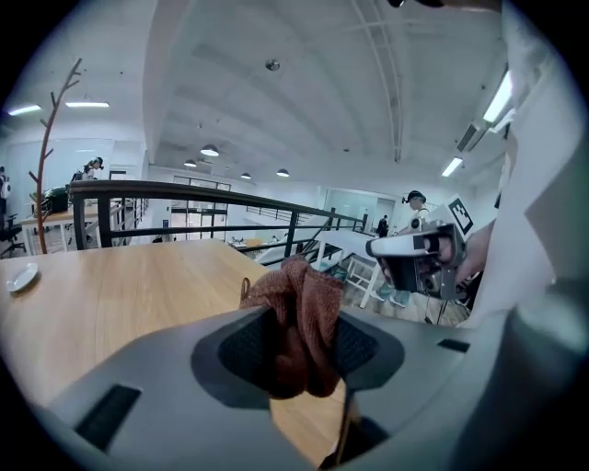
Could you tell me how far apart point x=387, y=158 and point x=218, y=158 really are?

About 6.81 m

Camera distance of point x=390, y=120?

About 2.15 m

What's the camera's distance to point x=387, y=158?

About 4.05 m

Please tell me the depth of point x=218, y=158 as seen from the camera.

About 5.19 m

